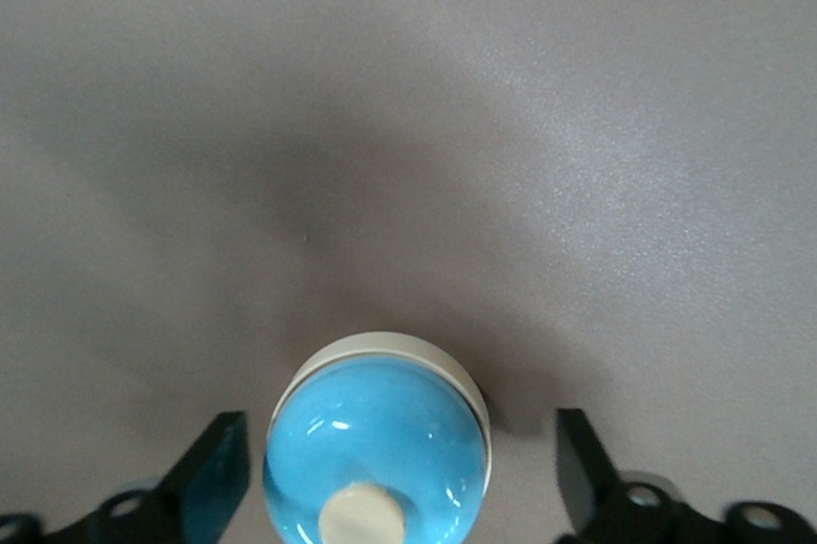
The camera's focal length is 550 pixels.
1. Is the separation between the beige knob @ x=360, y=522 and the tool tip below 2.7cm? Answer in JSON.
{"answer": false}
